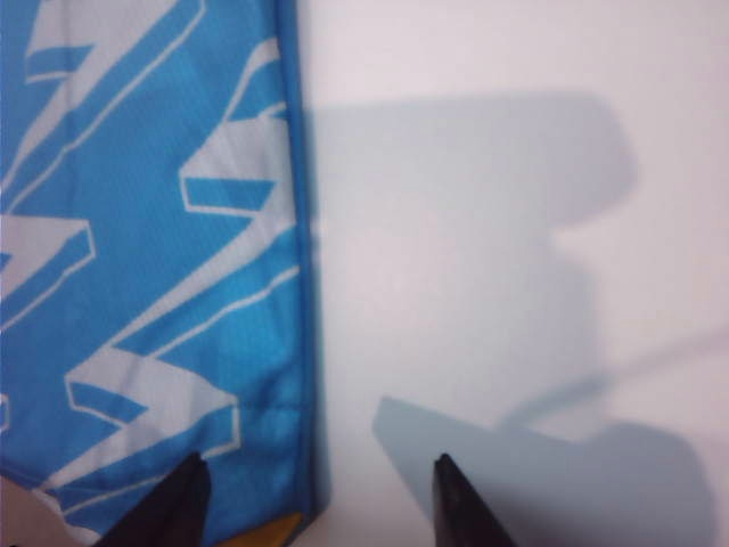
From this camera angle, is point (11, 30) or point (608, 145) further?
point (11, 30)

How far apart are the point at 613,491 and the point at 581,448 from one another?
10 millimetres

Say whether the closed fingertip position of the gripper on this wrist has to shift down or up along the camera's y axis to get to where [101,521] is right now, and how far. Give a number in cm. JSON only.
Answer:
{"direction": "down", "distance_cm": 4.5}

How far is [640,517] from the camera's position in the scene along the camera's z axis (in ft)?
0.350

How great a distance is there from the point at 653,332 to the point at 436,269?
0.152 feet

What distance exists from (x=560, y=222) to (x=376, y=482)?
0.256 feet

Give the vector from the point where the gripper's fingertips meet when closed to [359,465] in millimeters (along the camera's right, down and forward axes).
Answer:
(6, 13, 38)

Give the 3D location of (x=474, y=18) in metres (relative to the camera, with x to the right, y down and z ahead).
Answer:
(0.023, -0.056, 0.115)

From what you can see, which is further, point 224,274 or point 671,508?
point 224,274

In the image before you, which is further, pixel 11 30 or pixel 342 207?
pixel 11 30

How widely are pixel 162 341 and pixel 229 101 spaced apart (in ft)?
0.241

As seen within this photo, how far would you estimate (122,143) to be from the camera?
6.27 inches

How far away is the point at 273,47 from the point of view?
5.31 inches

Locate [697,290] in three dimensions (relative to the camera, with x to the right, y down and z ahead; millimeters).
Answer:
(63, 3, 100)

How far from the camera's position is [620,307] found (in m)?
0.106

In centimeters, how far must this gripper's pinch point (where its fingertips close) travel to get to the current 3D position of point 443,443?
3.9

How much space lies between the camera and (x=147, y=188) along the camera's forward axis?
0.512 feet

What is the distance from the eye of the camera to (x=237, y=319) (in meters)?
0.143

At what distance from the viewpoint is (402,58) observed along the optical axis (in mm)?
123

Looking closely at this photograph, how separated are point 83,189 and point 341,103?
0.095 meters

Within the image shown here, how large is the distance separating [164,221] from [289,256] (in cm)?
4.5

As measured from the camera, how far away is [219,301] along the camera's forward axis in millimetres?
146

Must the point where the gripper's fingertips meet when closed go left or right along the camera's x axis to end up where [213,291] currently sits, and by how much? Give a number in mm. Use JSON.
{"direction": "left", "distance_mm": 36}

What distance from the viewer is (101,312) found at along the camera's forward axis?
6.63 inches

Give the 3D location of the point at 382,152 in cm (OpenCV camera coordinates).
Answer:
(0.3, -2.9, 12.6)
